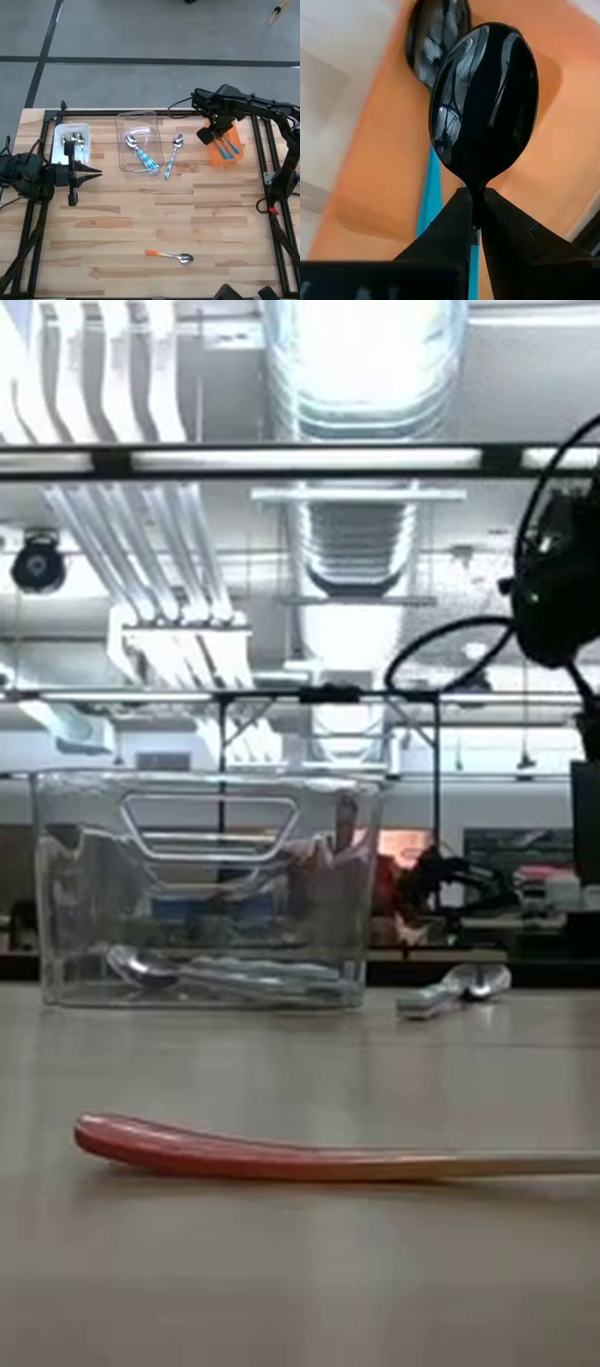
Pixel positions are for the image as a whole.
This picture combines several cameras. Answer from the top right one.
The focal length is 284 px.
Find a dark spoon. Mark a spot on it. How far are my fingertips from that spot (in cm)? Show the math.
Where the fingertips would meet: pixel (481, 202), depth ≈ 10.9 cm
Dark spoon: pixel (483, 99), depth ≈ 8.4 cm
Ahead = object depth - fingertip depth = 8.4 - 10.9 = -2.5 cm
Right of the fingertips ≈ -0.2 cm
Down from the fingertips ≈ -3.5 cm
Distance = sqrt(ahead^2 + right^2 + down^2) = sqrt((-2.5)^2 + (-0.2)^2 + (-3.5)^2) = 4.3 cm
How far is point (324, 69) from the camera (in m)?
0.160
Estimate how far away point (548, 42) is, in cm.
18.1
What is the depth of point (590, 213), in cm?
25.2
